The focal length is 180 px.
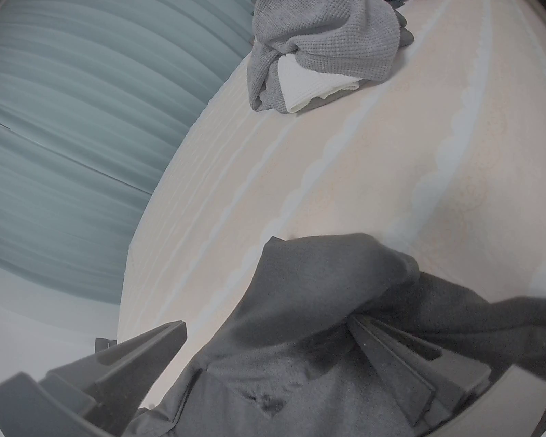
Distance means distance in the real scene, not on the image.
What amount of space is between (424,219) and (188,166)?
1.676 feet

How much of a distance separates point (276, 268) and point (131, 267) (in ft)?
2.90

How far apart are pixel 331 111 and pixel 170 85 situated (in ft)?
4.11

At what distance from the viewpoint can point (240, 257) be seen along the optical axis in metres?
0.15

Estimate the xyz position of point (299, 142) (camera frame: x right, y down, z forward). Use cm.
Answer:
(2.5, -7.2, 16.1)

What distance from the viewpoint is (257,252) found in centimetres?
14.1

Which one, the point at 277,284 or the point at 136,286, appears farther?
the point at 136,286

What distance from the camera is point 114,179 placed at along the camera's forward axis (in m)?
0.99

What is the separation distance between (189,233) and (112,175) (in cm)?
128.5

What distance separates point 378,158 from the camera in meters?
0.10

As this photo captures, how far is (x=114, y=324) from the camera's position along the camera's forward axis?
4.543 feet

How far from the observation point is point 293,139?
169mm

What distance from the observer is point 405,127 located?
96mm

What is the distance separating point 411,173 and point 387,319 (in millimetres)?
79

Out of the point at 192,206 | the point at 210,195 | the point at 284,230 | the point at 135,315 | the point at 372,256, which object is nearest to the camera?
the point at 372,256

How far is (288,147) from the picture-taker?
0.556ft

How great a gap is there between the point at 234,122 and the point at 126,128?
43.91 inches

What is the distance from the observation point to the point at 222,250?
0.577 ft

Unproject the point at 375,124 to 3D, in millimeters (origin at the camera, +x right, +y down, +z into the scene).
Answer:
(75, -69, 113)

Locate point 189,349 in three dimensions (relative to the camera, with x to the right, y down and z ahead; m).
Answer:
(-0.092, 0.144, 0.152)

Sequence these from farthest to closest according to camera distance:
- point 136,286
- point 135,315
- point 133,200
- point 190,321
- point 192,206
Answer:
1. point 133,200
2. point 136,286
3. point 135,315
4. point 192,206
5. point 190,321

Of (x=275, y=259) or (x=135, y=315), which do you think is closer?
(x=275, y=259)
